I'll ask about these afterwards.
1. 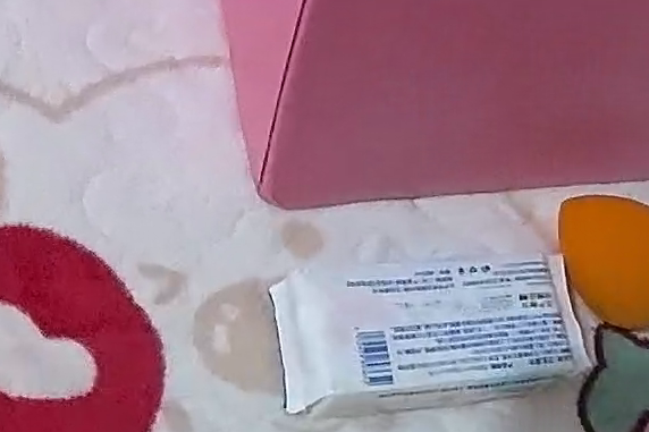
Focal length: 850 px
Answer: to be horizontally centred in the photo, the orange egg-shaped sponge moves left.
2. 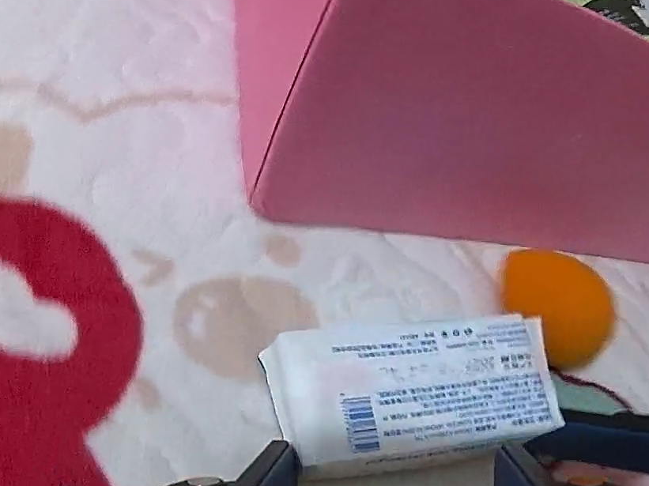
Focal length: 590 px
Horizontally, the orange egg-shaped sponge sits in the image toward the right.
